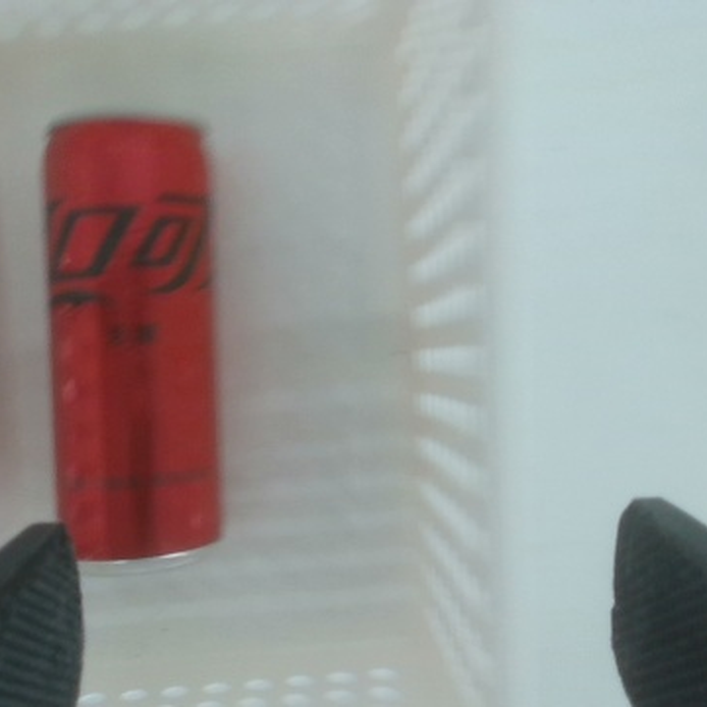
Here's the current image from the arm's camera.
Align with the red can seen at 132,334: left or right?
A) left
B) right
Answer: A) left
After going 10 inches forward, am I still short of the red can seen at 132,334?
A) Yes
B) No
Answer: B) No
